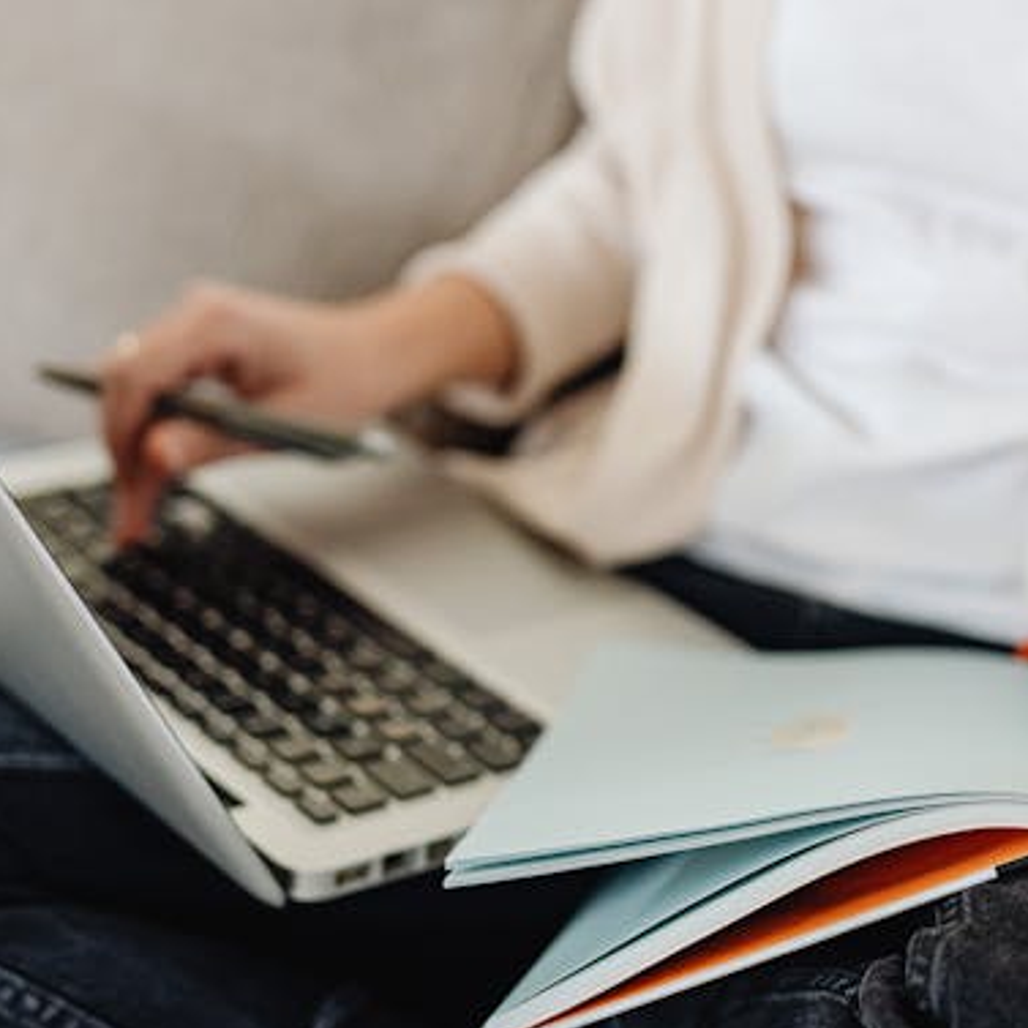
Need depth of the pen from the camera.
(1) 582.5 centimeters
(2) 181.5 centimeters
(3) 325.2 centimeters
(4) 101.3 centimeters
4
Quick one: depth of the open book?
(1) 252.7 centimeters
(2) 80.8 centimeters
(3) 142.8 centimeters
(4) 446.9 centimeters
2
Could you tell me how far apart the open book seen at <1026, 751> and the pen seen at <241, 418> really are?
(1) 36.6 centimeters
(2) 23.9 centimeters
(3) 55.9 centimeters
1
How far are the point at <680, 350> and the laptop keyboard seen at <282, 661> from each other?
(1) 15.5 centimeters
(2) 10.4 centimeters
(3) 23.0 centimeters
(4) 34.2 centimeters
3
